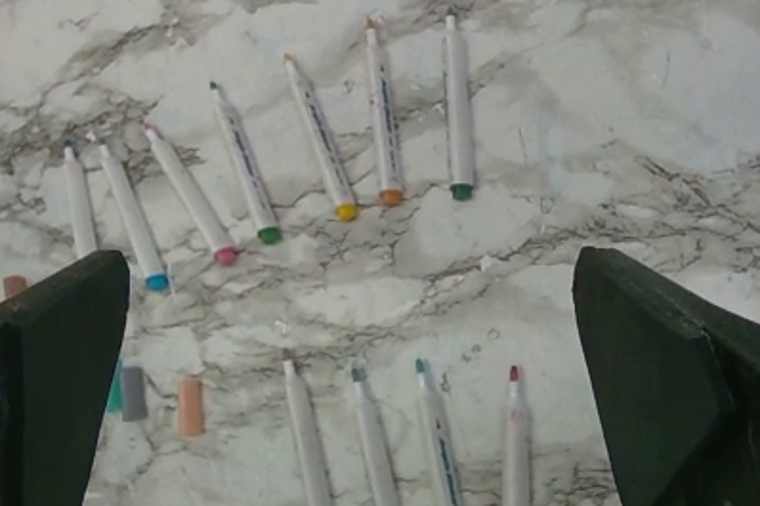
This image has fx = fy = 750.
For alignment with the white pen located at (337, 186), would you move the gripper left or right? Left.
Forward distance along the tool axis, fingertips to the white pen located at (337, 186), in cm? 18.2 cm or so.
